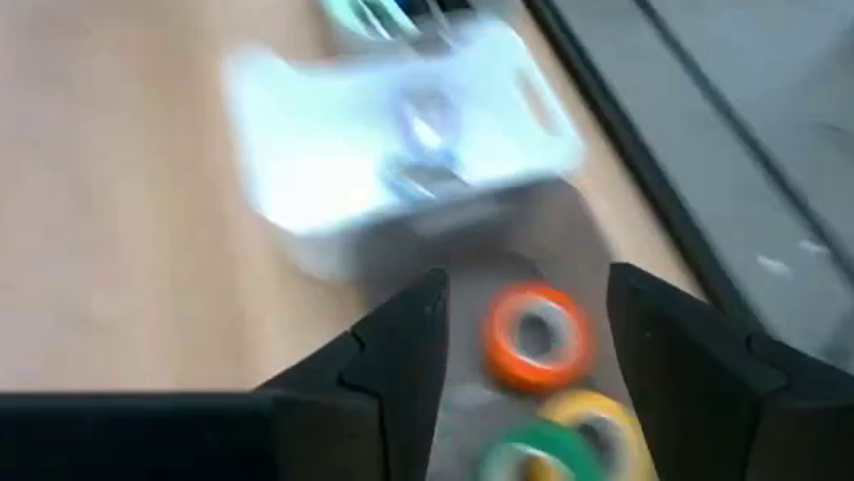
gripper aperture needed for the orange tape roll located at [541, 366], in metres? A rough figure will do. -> 0.06 m
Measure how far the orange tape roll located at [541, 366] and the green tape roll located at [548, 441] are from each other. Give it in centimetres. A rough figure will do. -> 5 cm
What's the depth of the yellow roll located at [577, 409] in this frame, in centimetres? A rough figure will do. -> 29 cm
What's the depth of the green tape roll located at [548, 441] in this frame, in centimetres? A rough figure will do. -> 26 cm
